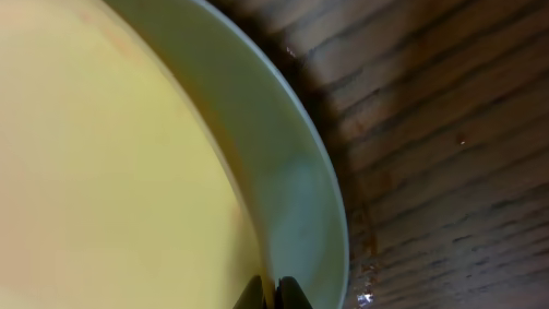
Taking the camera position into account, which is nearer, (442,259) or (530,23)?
(530,23)

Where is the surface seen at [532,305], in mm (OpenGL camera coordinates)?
(87, -51, -118)

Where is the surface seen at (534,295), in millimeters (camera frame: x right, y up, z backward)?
(87, -47, -116)

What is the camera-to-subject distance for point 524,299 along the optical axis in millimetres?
118

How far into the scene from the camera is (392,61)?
0.11 metres

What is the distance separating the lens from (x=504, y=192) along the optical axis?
10.9 cm

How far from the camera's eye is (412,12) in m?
0.10

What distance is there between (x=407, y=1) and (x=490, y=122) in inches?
1.68

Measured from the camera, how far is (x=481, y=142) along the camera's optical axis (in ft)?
0.35

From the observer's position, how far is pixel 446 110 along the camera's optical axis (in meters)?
0.11

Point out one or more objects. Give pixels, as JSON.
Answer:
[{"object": "pale blue plate", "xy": [308, 201]}]

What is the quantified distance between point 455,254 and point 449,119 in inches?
1.87

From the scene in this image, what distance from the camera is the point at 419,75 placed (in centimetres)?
10.5

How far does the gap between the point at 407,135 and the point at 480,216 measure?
0.04 meters

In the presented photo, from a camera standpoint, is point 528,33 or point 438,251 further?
point 438,251

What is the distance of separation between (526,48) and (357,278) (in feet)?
0.30

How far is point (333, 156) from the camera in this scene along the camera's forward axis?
0.392 feet
